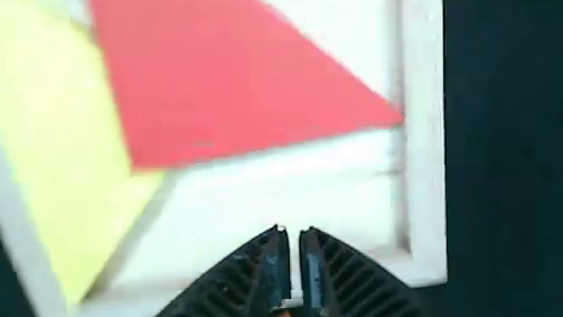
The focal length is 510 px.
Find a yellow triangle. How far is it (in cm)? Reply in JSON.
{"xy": [44, 84], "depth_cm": 12.6}
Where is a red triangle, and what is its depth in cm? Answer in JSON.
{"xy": [216, 76], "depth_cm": 12.9}
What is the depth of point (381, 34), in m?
0.130
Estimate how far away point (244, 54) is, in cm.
12.8
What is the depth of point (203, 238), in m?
0.150
